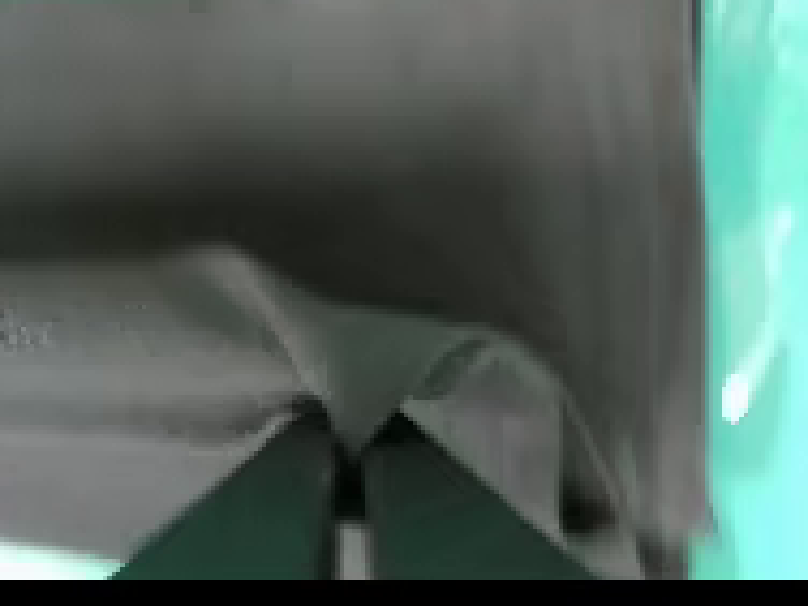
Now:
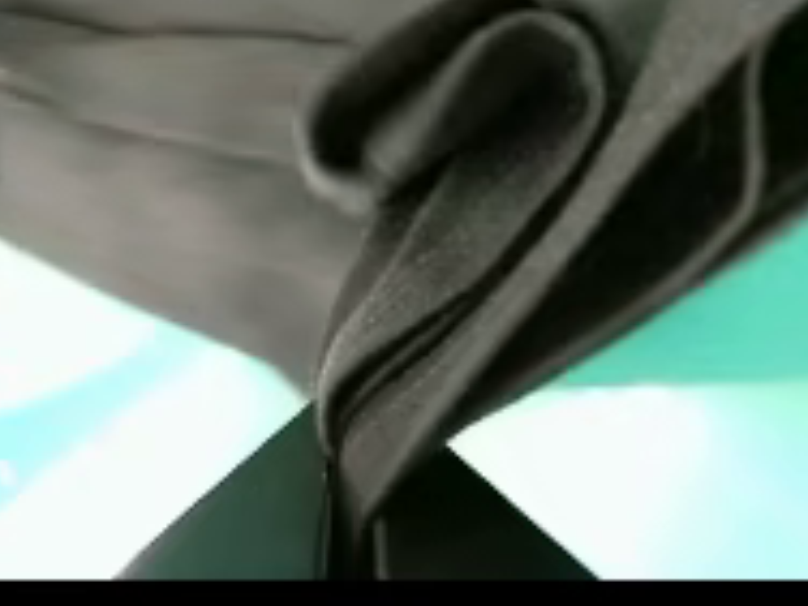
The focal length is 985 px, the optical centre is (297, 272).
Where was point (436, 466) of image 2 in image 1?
on the gripper
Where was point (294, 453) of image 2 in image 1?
on the gripper
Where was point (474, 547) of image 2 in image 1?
on the gripper
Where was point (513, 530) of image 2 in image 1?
on the gripper
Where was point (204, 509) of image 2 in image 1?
on the gripper
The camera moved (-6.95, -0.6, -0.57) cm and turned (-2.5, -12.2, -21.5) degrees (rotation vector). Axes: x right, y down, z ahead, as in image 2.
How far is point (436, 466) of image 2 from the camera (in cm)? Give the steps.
In image 1: it moves with the camera, so can't triangulate
Estimated depth ~ 13.1 cm
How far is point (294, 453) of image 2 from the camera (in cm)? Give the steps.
In image 1: it moves with the camera, so can't triangulate
Estimated depth ~ 13.8 cm
